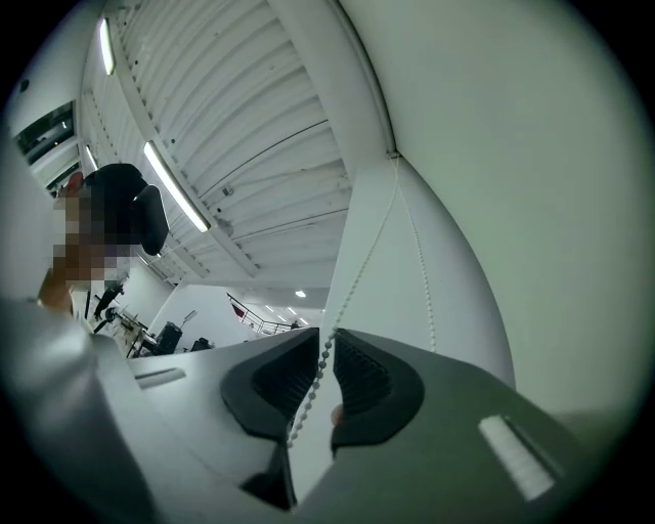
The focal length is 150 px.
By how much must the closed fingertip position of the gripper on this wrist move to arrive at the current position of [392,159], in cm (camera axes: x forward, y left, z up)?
(57.4, -34.2, 55.3)

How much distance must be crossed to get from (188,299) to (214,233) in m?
3.239

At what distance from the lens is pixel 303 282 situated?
192.1 centimetres

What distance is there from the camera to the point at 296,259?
2.021 meters

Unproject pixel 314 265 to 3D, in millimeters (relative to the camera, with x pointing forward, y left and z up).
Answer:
(1980, 157, -113)

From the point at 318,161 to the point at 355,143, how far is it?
1.281 feet

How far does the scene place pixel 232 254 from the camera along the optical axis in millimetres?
2026

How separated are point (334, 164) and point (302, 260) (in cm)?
124.8

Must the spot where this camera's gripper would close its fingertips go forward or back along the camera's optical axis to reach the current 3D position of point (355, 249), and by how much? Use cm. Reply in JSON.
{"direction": "forward", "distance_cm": 19.3}

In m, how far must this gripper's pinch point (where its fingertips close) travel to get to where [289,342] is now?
0.028

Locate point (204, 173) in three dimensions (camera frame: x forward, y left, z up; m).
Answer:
(1.301, 1.336, 0.909)

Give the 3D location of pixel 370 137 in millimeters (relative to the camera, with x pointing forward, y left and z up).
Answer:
(695, -237, 641)

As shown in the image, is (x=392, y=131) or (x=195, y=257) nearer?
(x=392, y=131)

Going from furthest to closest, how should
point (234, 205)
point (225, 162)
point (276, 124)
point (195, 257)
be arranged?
point (195, 257)
point (234, 205)
point (225, 162)
point (276, 124)

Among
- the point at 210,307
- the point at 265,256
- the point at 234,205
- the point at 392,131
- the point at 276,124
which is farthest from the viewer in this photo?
the point at 210,307

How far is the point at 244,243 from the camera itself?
6.619 feet

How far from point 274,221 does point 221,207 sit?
73.2 cm

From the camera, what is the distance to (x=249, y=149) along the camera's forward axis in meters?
1.087

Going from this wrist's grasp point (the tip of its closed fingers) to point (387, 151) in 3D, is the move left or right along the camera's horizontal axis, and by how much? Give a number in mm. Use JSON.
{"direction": "right", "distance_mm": 330}

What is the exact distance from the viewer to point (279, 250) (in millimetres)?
1956

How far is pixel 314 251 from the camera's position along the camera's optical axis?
1826 millimetres

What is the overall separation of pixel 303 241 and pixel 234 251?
110.9cm

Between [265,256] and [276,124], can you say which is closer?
[276,124]

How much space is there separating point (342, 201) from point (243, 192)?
1.024 meters

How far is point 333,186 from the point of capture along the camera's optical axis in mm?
1222

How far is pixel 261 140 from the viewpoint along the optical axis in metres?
1.020

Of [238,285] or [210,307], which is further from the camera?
[210,307]
